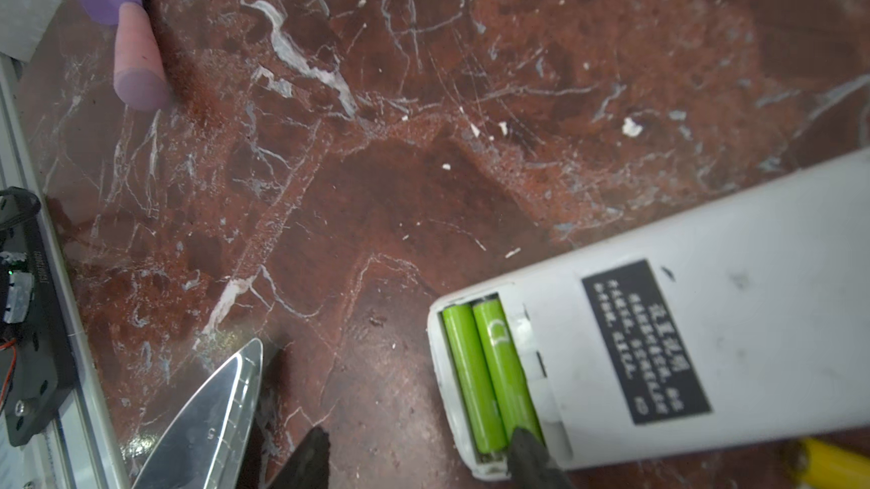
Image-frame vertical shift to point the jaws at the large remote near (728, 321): up
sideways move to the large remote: 3.1 inches right
